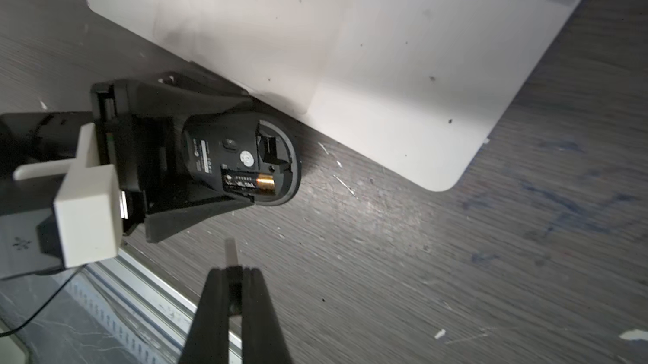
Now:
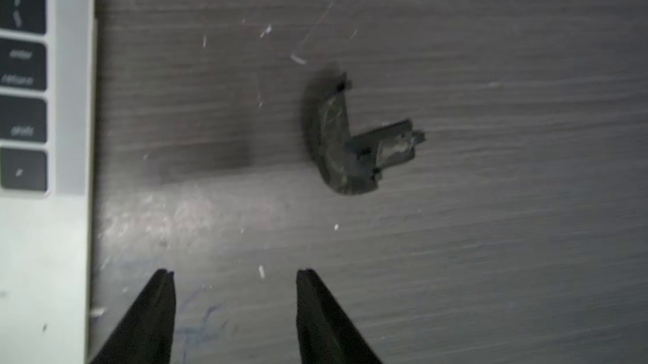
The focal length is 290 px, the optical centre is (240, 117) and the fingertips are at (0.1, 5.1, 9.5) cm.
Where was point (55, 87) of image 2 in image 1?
out of view
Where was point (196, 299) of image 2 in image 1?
[608, 177]
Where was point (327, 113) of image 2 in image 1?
out of view
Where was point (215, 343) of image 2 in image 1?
[601, 238]
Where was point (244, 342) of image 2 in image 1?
[643, 258]
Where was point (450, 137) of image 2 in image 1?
out of view
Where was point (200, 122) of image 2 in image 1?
out of view
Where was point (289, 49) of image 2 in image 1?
out of view
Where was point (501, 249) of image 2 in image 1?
out of view
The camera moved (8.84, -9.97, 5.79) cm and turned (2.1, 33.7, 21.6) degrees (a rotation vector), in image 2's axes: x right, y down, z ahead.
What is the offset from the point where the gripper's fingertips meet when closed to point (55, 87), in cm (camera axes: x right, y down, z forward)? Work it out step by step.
In image 1: out of view, so can't triangulate
Depth ≈ 10.8 cm
Right of the camera = (x - centre x) × depth / focal length = (55 - 240) × 10.8 / 290 = -6.9 cm
Down from the camera = (y - centre y) × depth / focal length = (87 - 117) × 10.8 / 290 = -1.1 cm
Offset = (right, down, depth) - fingertips = (-6.9, -1.1, 10.8) - (0.1, 5.1, 9.5) = (-7.0, -6.2, 1.3) cm
Between the fingers? no
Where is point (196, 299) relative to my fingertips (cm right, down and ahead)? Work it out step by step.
In image 1: (608, 177)
Lens distortion: small
Without the rotation = (608, 177) rotated by (-2.1, -33.7, -21.6) degrees = (336, 99)
Parallax in y = 99 - 299 = -200 px
Pixels from centre = 99 - 117 = -18 px
Depth = (focal length × move down - pixels from centre × move ahead) / parallax = (290 × (-9.97) - (-18) × 5.79) / (-200) = (-2891.3 - (-104.22)) / (-200) = -2787.08 / (-200) = 13.9 cm
Right of the camera ≈ -2.1 cm
Down from the camera ≈ 8.2 cm
Offset = (right, down, depth) - fingertips = (-2.1, 8.2, 13.9) - (0.1, 5.1, 9.5) = (-2.2, 3.1, 4.4) cm
Between the fingers? no
